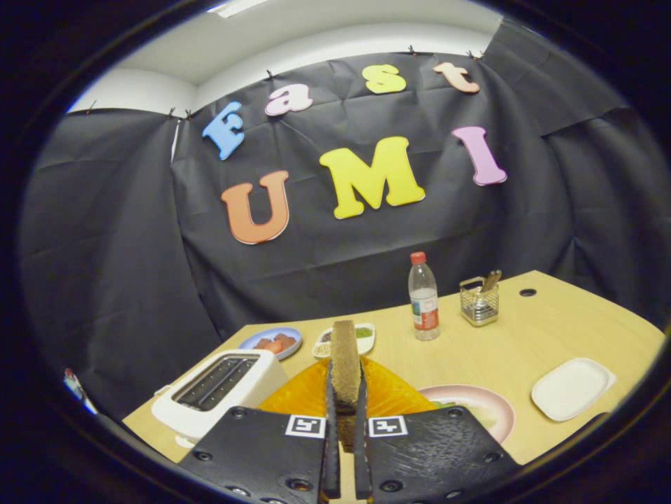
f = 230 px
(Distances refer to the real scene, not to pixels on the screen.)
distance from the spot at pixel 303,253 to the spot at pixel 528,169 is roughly 108 cm
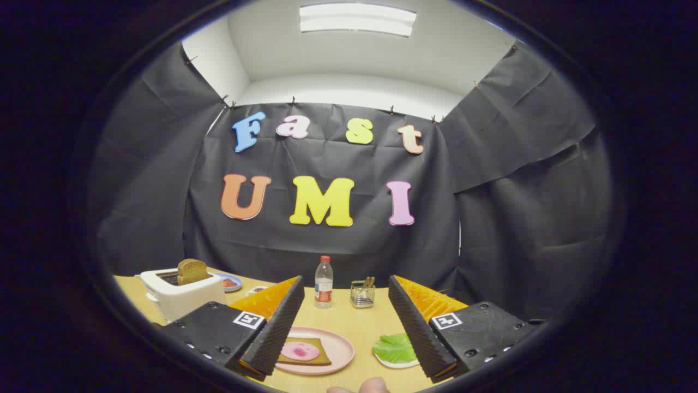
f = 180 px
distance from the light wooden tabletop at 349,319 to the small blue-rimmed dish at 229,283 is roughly 53 cm
